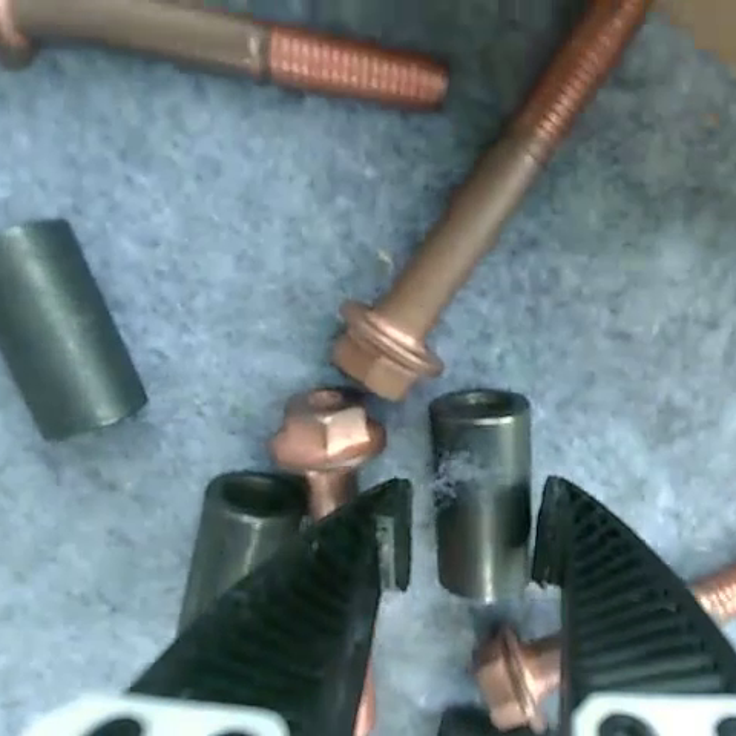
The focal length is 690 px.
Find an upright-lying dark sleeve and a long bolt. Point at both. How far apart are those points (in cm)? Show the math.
Upright-lying dark sleeve: pixel (480, 492), depth ≈ 11.6 cm
Long bolt: pixel (480, 213), depth ≈ 11.2 cm
Gap in the image plane ≈ 4.6 cm
Depth gap = 11.6 − 11.2 = 0.4 cm
Straight-line distance = √(gap in the image plane² + depth gap²) = √(4.6² + 0.4²) = 4.6 cm
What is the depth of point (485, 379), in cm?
12.7
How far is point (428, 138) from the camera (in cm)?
11.7
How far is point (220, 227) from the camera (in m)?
0.120
